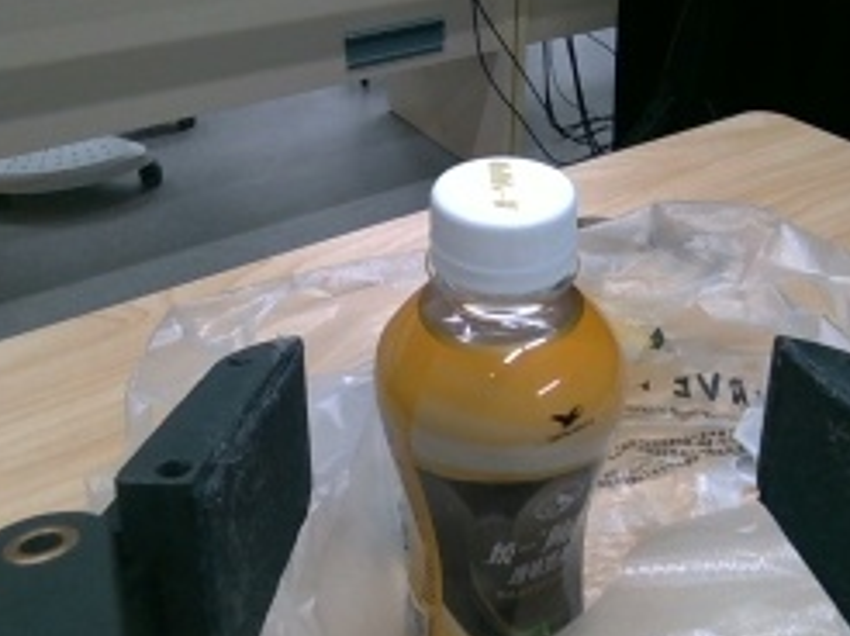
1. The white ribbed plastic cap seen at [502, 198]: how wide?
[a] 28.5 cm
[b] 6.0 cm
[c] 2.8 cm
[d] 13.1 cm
[c]
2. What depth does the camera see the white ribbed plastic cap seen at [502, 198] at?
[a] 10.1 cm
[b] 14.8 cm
[b]
